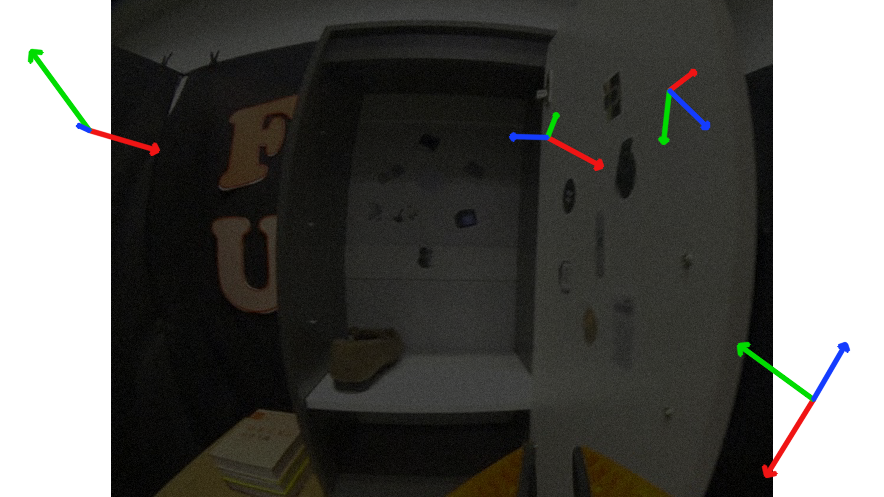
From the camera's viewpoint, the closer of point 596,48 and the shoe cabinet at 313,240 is point 596,48.
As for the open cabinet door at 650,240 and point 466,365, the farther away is point 466,365.
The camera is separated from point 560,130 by 41.3 cm.
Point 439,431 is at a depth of 67.6 cm.
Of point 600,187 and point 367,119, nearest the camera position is point 600,187.
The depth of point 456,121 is 77.4 cm.
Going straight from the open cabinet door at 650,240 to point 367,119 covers 69.3 cm.
